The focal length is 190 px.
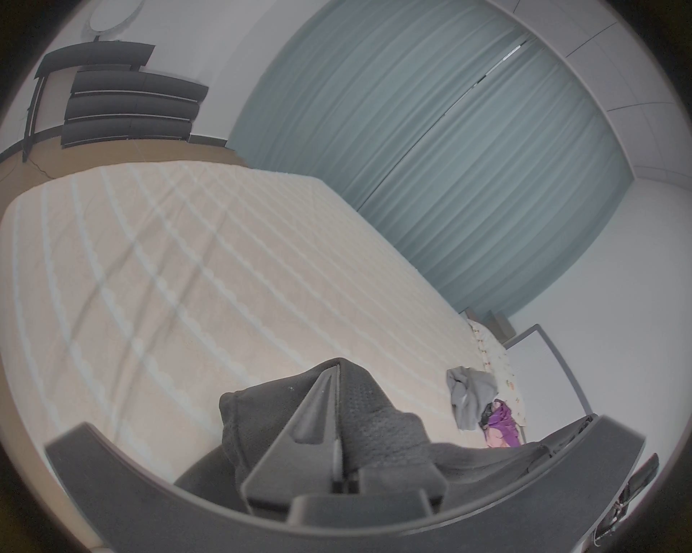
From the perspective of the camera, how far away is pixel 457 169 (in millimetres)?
1123

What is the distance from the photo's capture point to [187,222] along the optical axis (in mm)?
291

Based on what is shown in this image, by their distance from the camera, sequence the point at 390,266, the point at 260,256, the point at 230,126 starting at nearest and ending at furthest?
the point at 260,256 → the point at 390,266 → the point at 230,126

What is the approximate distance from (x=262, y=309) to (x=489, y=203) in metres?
1.605

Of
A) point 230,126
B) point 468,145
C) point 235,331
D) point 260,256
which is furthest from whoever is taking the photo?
point 230,126

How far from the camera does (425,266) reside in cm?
149.8

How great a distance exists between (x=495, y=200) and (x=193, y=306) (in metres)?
1.731

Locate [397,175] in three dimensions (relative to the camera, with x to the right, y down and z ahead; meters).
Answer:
(0.394, -0.759, 1.278)

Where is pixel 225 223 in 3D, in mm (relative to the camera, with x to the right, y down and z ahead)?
(-265, -116, 361)

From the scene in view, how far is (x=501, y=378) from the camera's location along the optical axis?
0.732 m

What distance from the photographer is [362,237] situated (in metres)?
0.883

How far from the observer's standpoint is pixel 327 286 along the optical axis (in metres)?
0.453

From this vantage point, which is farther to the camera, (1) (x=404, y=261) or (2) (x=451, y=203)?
(2) (x=451, y=203)

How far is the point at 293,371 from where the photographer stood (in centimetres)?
26.0

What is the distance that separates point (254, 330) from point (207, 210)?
0.299 meters

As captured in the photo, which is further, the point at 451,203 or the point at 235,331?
the point at 451,203

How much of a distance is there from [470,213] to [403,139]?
0.747 metres

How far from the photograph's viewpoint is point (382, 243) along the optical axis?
104.7cm

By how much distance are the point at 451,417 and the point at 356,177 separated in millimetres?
1546

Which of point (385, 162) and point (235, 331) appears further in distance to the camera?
point (385, 162)

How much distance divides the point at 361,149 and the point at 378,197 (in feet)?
1.316

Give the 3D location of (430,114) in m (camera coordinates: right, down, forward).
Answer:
(0.617, -1.176, 1.011)

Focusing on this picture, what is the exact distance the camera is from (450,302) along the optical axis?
5.152 ft
